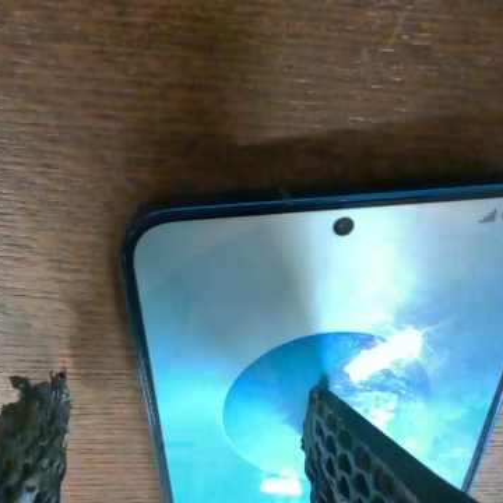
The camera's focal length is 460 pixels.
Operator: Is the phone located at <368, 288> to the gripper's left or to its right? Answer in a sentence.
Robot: For alignment with the phone located at <368, 288>, the direction of travel is right.
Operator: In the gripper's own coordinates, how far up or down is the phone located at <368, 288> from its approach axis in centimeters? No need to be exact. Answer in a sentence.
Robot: The TCP, moving up or down in the tool frame to center on the phone located at <368, 288>, needs to go 3 centimetres up.
